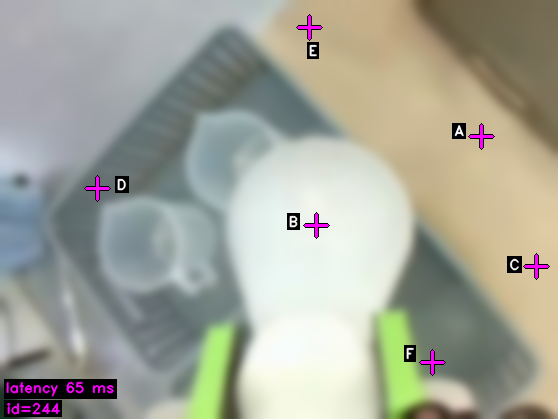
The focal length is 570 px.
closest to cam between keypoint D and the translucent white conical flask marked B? the translucent white conical flask marked B
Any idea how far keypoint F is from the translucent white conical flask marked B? 471 mm
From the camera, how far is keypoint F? 603 mm
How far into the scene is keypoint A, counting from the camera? 597 mm
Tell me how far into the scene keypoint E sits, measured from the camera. 648 mm
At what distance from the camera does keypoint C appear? 580 mm
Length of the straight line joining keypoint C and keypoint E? 373 mm
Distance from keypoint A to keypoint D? 426 mm
